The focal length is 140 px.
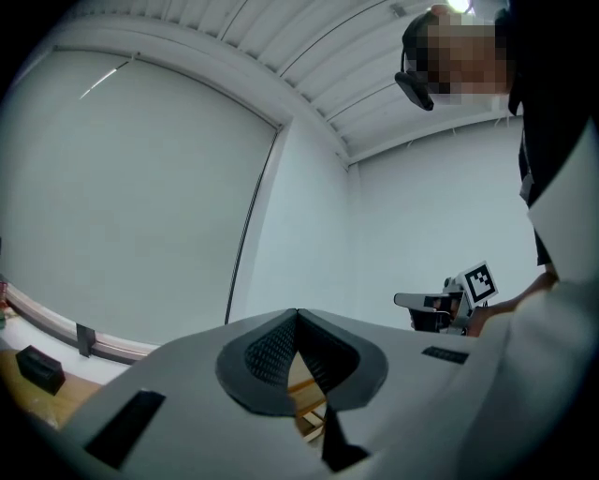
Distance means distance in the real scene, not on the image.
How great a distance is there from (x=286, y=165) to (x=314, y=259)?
75.4cm

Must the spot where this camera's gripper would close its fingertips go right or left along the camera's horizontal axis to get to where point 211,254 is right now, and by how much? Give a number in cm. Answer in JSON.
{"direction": "left", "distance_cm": 51.7}

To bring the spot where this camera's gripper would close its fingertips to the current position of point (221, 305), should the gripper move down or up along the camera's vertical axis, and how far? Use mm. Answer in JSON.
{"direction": "down", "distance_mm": 340}

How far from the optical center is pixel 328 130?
1374 mm

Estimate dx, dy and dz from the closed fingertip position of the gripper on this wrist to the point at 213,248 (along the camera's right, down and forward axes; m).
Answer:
(-0.506, 0.001, 0.655)

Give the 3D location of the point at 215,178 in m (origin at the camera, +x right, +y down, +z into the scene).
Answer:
(-0.536, -0.399, 0.804)

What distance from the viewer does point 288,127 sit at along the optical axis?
3.708ft

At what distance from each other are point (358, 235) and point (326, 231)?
0.47 meters

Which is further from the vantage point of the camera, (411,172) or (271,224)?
(411,172)

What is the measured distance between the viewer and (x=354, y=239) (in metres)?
1.48

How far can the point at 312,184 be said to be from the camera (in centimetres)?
118.4

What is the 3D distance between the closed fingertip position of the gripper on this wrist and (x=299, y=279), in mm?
863

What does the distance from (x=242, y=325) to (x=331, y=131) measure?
6.452ft

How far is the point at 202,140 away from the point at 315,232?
1086 mm

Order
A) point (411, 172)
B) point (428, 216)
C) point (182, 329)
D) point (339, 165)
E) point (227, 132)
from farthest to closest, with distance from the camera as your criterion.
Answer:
point (339, 165) → point (411, 172) → point (428, 216) → point (227, 132) → point (182, 329)

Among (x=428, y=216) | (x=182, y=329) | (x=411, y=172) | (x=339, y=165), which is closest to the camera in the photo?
(x=182, y=329)

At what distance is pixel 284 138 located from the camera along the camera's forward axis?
3.539 feet

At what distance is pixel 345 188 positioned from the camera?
5.358 ft

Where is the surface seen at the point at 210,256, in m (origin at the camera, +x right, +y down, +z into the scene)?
(-0.513, 0.097, 0.745)

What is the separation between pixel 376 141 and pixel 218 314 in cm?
233.6

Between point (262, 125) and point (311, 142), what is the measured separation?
0.51 m

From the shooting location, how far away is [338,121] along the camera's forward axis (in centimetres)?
138.5

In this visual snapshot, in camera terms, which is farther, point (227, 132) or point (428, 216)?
point (428, 216)

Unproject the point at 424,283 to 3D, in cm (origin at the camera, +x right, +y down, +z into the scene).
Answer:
(105.5, 36.6, 92.0)

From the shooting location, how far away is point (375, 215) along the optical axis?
1409 mm

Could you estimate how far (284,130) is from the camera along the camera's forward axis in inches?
45.73
